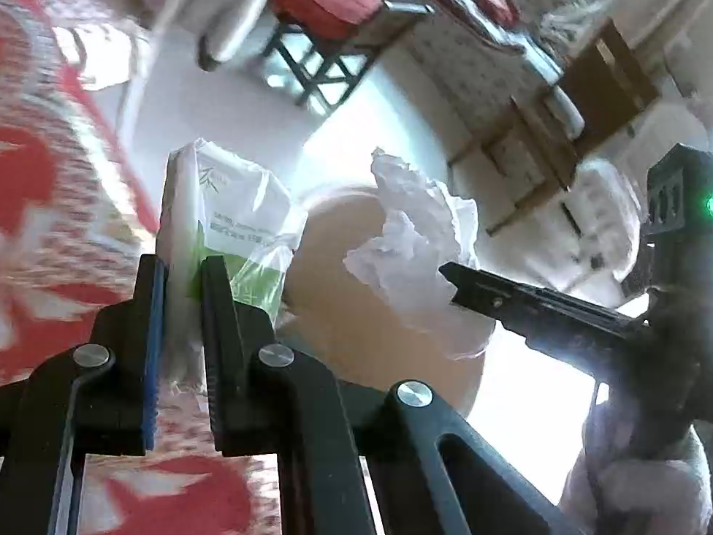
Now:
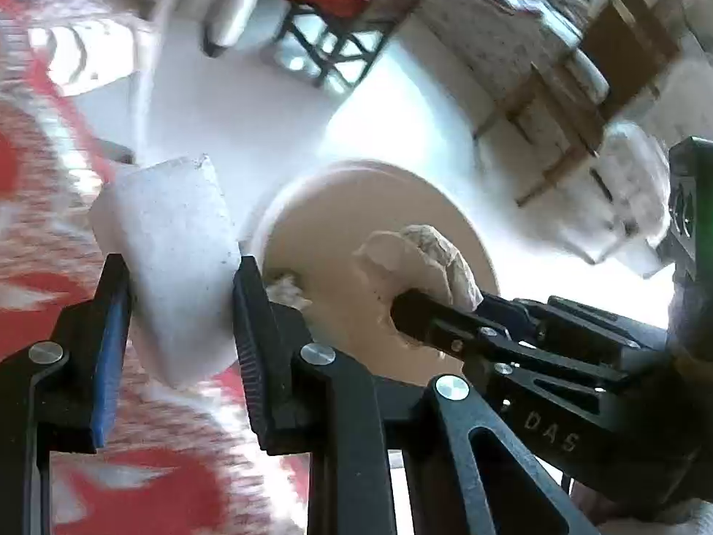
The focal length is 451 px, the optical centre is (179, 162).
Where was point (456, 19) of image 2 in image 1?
[439, 48]
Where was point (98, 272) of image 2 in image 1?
[133, 281]
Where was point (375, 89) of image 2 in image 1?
[355, 112]
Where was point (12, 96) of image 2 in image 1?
[46, 101]
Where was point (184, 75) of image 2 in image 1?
[173, 85]
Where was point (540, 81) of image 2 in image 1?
[517, 114]
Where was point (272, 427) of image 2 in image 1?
on the gripper
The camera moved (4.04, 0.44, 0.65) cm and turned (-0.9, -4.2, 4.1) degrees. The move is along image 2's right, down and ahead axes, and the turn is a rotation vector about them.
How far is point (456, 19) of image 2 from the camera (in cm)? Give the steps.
Same point in image 1: (439, 48)
Lens distortion: too large to triangulate
Depth by eye ~ 177.0 cm
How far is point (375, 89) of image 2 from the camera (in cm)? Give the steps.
Same point in image 1: (355, 112)
Lens distortion: too large to triangulate
Depth by eye ~ 155.6 cm
